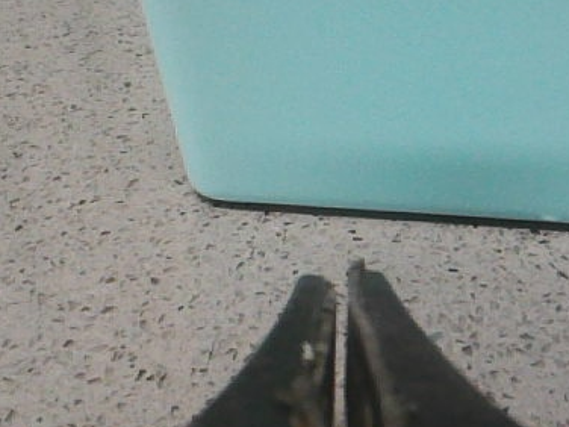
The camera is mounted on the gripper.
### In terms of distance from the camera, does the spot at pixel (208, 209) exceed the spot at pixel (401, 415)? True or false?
True.

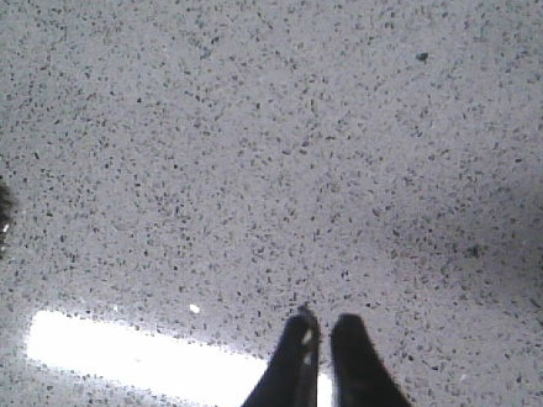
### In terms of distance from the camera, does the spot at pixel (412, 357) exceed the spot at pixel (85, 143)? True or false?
False.

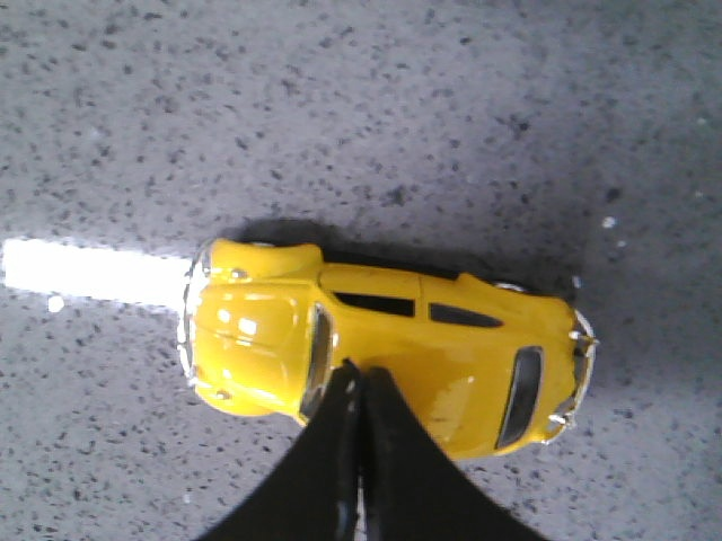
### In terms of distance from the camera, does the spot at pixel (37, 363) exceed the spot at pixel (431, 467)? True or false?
True.

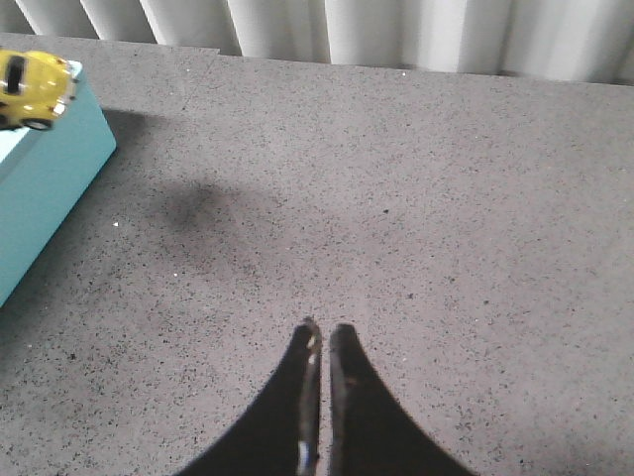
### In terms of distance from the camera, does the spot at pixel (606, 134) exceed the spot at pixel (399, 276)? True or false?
True.

